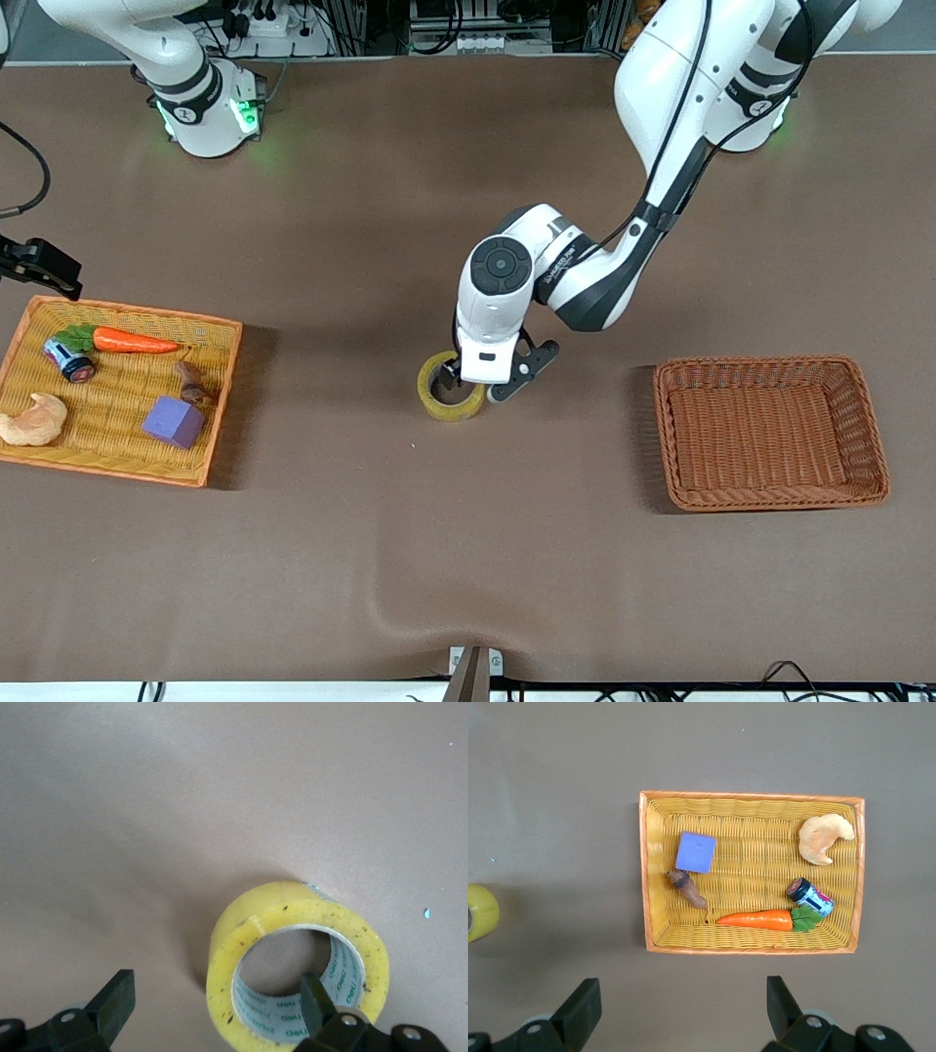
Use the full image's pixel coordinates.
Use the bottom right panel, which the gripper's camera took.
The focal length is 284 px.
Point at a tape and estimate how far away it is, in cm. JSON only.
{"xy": [479, 914], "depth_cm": 51.1}
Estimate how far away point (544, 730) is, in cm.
51.5
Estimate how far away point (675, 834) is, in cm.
54.0
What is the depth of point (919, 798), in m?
0.551
